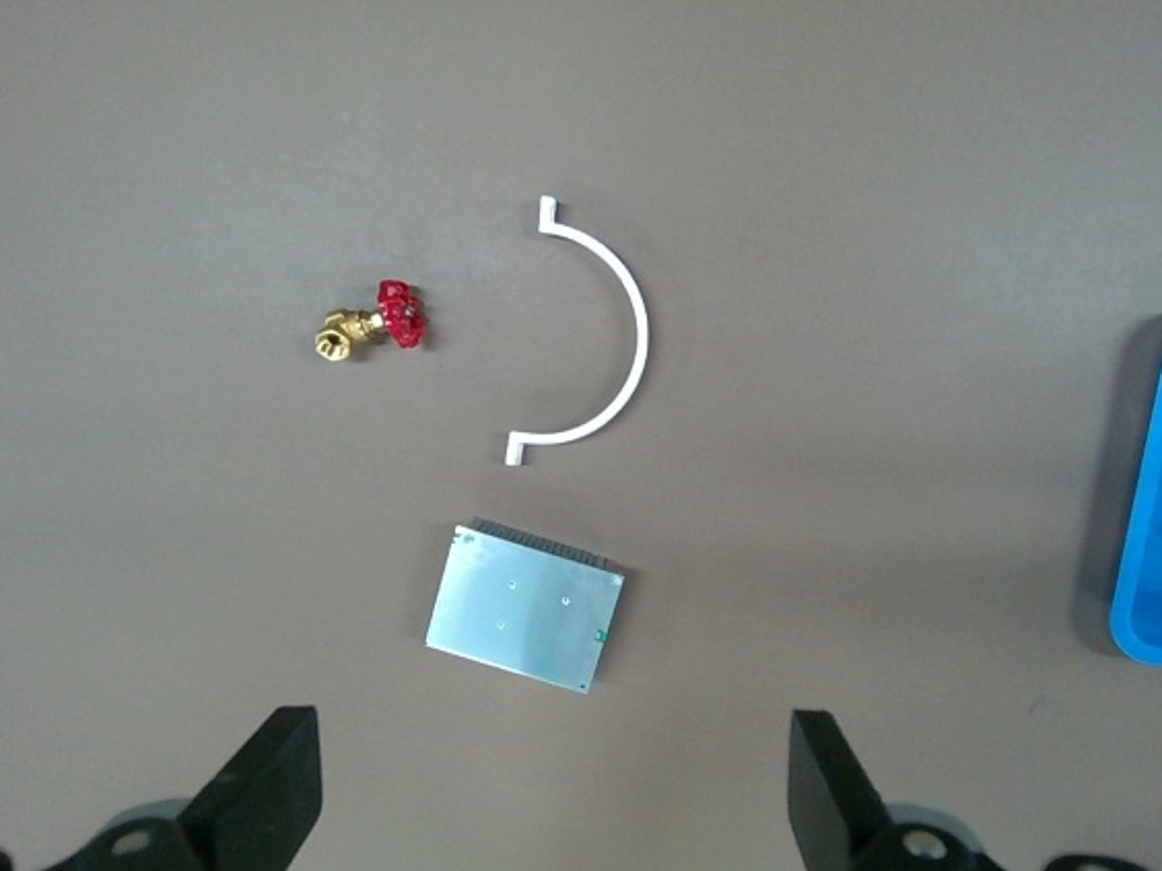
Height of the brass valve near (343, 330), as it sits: 3.4 cm
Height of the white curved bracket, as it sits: 2.3 cm
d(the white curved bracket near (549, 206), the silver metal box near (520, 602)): 29.0 cm
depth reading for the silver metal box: 59.8 cm
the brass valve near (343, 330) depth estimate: 58.1 cm
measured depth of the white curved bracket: 57.2 cm
